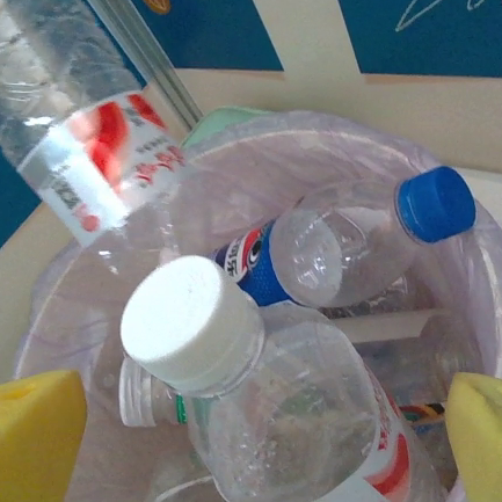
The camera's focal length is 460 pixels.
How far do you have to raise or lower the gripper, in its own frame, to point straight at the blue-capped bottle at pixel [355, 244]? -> It's 1.2 in down in the gripper's frame.
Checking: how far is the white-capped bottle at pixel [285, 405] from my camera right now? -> Its depth is about 5.1 in.
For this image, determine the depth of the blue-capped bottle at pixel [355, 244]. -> Somewhere near 8.5 in.
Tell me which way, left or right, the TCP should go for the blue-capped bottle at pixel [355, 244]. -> I'd say right.
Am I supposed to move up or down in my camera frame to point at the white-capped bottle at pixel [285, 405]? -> Down from the camera's view.
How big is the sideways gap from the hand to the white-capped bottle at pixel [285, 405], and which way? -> About 0.2 in to the right, I think.
